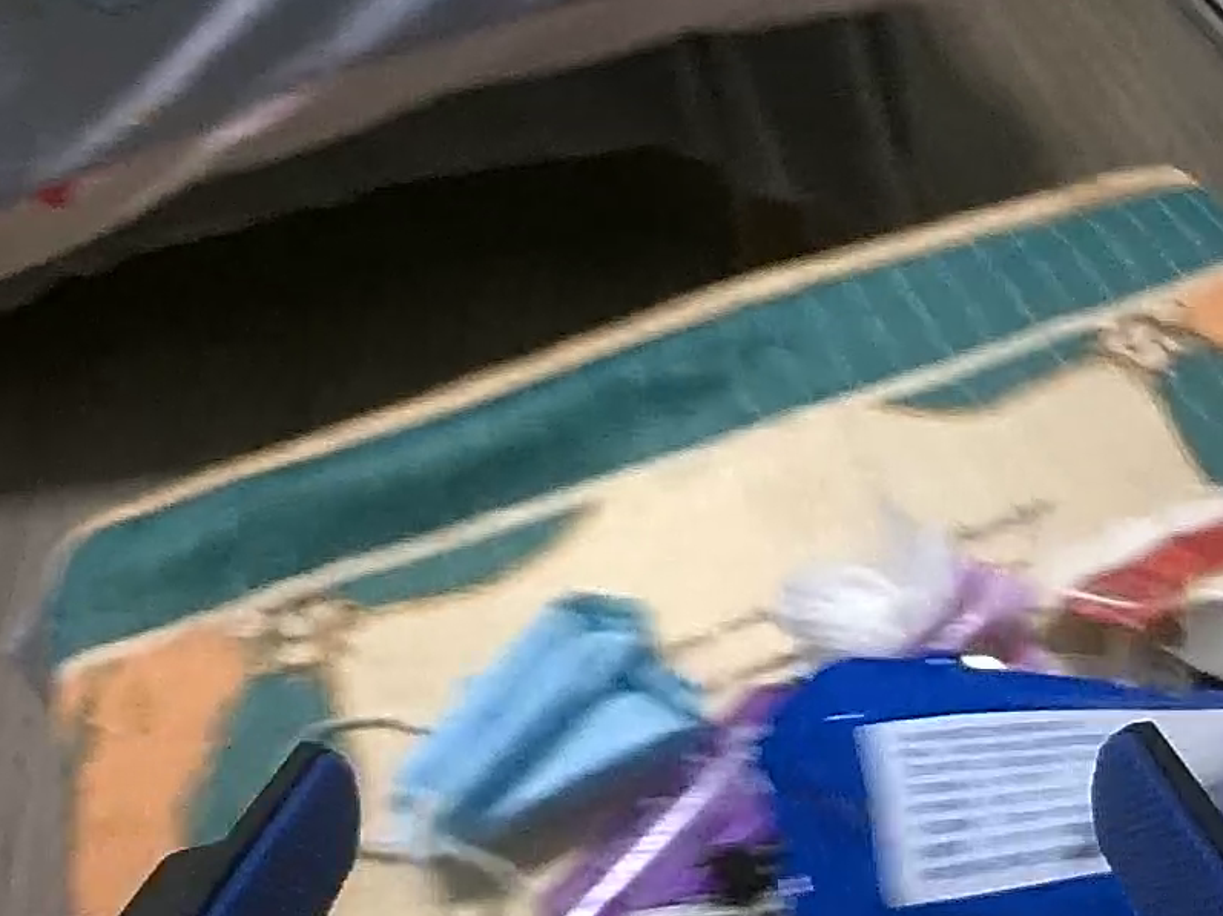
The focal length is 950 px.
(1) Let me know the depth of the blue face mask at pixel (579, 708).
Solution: 24.3 cm
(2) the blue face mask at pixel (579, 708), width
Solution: 4.3 cm
